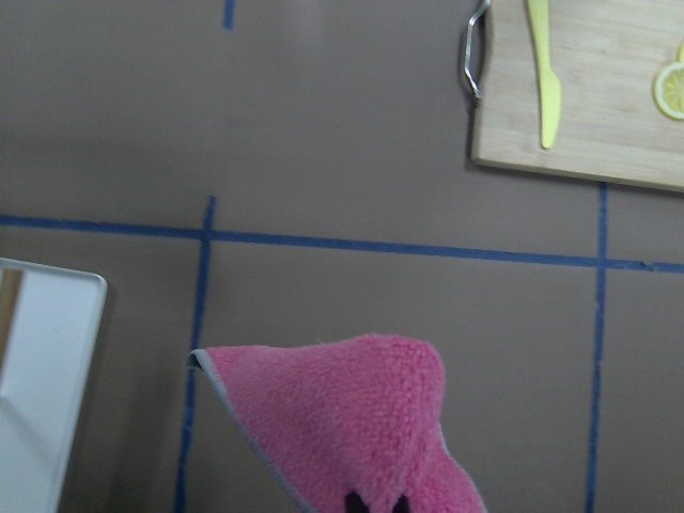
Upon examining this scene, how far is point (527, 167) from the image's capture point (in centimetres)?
49.9

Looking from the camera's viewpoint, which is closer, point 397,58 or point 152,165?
point 152,165

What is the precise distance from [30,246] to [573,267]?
0.53 meters

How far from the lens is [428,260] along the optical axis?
0.49 m

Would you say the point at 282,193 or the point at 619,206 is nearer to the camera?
the point at 282,193

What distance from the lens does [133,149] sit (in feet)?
1.54

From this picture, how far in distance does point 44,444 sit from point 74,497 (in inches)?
2.16

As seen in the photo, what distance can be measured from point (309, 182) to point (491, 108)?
0.642 ft

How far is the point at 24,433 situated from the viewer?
1.442ft

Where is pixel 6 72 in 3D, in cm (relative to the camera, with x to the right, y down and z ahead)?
(-31.4, -17.5, 46.2)

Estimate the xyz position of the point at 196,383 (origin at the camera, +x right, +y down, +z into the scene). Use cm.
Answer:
(-13.6, 11.5, 46.2)

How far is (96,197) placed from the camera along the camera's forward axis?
0.46 m

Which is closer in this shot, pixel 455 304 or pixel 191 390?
pixel 191 390

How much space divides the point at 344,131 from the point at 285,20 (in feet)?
0.41

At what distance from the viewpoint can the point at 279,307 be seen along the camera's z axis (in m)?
0.47

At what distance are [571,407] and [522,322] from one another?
100 millimetres

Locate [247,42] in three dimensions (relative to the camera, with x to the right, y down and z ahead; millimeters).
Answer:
(-94, -214, 490)

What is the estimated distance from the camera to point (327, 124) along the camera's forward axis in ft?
1.62

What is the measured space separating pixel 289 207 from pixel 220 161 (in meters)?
0.08

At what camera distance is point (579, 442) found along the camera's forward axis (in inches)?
19.67

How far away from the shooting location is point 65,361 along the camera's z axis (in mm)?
448
